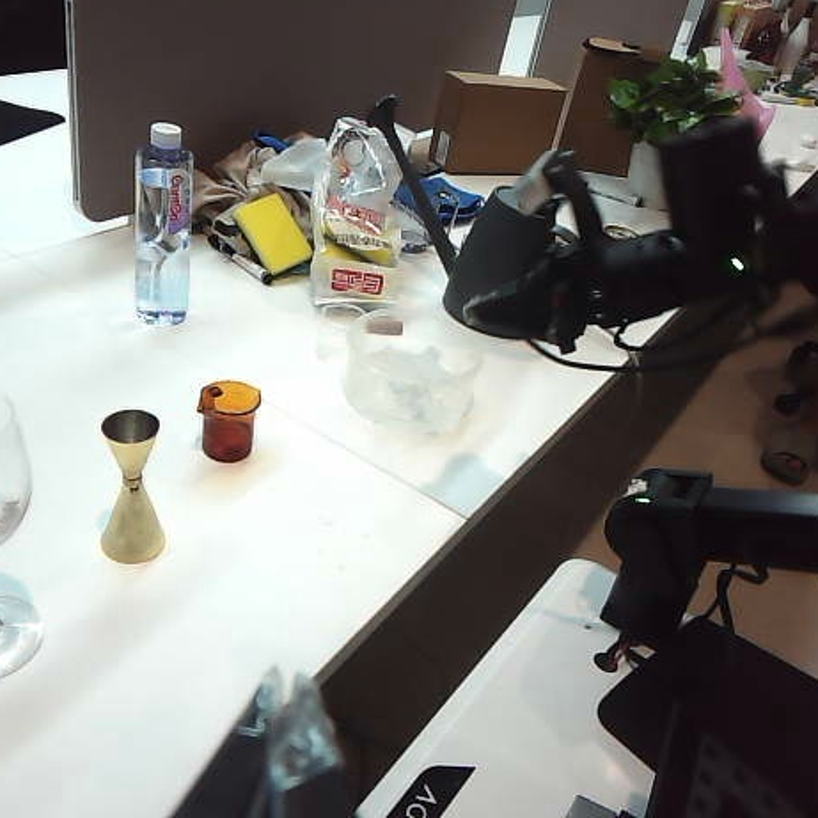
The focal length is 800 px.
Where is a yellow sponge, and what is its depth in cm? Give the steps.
Pixel: (272, 233)
Edges: (253, 200), (294, 267)
Apparent size = √((294 − 253)² + (267 − 200)²) = 79 px
Physical size ≈ 10.8 cm
Distance = focal length × physical size / apparent size = 800 × 10.8 / 79 = 109.4 cm
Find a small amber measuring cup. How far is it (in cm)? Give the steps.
Pixel: (229, 401)
Edges: (218, 460), (233, 380)
Apparent size = √((233 − 218)² + (460 − 380)²) = 81 px
Physical size ≈ 8.0 cm
Distance = focal length × physical size / apparent size = 800 × 8.0 / 81 = 79.0 cm
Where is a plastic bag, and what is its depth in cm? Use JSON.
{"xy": [355, 222], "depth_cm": 109.8}
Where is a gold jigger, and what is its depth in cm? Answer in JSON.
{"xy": [130, 538], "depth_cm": 66.4}
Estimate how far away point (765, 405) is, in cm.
261.6
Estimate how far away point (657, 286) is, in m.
0.553
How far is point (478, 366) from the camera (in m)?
1.005
